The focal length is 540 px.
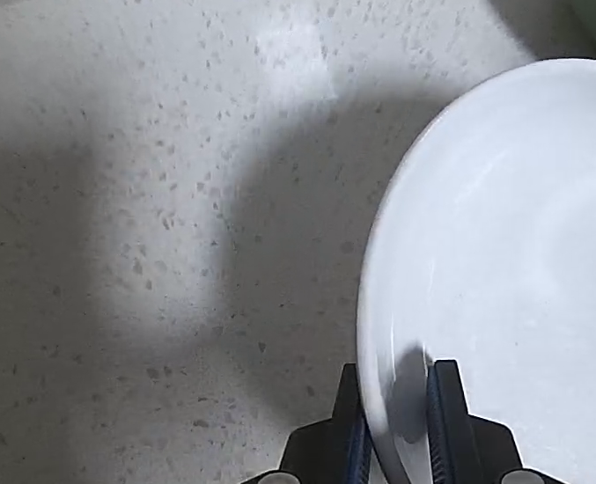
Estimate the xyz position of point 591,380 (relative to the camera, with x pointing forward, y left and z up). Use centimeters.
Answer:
(14.3, -8.8, -4.3)

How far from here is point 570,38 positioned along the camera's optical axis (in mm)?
239

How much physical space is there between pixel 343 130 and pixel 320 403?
10.2 centimetres

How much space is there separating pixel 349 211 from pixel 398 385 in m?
0.082

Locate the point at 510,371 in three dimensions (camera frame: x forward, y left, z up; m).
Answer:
(0.141, -0.059, -0.037)

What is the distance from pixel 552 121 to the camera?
149 millimetres

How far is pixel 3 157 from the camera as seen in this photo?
0.627ft

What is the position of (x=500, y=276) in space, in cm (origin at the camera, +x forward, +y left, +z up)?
(14.7, -5.8, -1.0)

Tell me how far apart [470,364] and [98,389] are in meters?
0.119

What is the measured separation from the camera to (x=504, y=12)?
0.782 feet

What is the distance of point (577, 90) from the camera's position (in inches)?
5.77

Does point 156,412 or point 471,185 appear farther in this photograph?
point 156,412

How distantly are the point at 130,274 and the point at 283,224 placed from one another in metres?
0.057

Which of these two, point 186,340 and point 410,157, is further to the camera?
point 186,340

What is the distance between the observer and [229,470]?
0.163 m

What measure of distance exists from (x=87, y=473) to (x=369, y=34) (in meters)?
0.205

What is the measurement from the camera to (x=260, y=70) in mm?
212

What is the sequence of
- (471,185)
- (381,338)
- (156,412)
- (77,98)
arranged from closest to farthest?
(381,338)
(471,185)
(156,412)
(77,98)

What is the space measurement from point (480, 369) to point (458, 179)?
0.053 m

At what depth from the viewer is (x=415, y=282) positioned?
139 millimetres

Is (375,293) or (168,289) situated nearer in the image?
(375,293)

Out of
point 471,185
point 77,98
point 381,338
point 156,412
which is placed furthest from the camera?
point 77,98

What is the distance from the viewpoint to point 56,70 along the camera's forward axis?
20.5 cm
